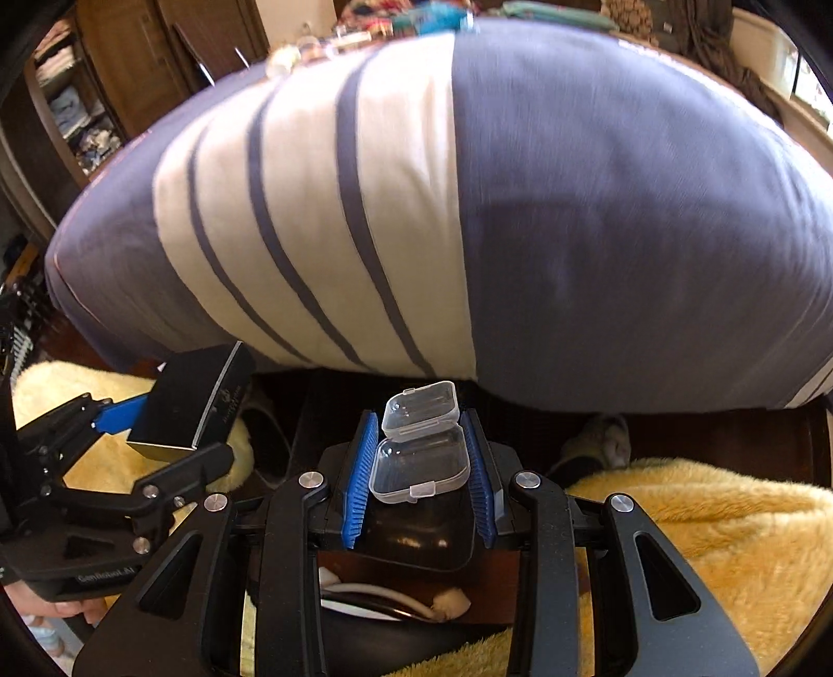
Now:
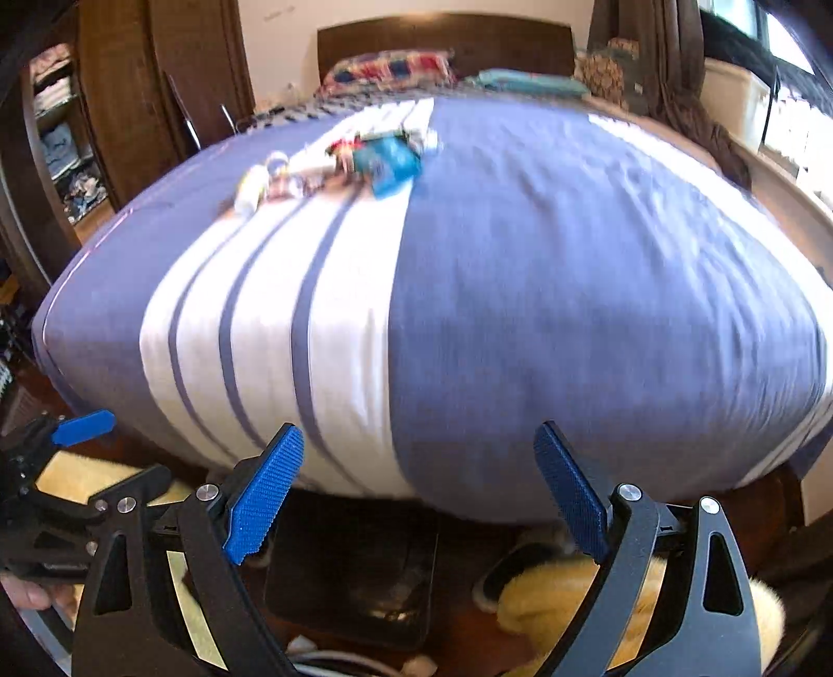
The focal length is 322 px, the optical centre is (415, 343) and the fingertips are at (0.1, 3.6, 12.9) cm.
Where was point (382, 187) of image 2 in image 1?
[426, 30]
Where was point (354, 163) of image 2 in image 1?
[393, 26]
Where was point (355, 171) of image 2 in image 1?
[395, 31]
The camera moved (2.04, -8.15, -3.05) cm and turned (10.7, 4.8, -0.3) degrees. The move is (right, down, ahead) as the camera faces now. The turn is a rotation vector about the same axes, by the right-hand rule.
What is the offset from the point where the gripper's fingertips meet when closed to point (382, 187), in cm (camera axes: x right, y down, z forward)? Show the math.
In image 1: (426, 30)
Lens distortion: too large to triangulate
Estimated depth ≈ 21.7 cm
Right of the camera ≈ -2.5 cm
Down from the camera ≈ -11.5 cm
Offset = (right, down, depth) − fingertips = (-2.5, -11.5, 21.7) − (0.1, 3.6, 12.9) = (-2.6, -15.1, 8.8) cm
If I closed now, would that point be between the fingertips? no
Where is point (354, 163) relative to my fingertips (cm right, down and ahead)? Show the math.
In image 1: (393, 26)
Lens distortion: too large to triangulate
Estimated depth ≈ 25.5 cm
Right of the camera ≈ -5.6 cm
Down from the camera ≈ -16.2 cm
Offset = (right, down, depth) − fingertips = (-5.6, -16.2, 25.5) − (0.1, 3.6, 12.9) = (-5.7, -19.8, 12.6) cm
If I closed now, would that point be between the fingertips? no
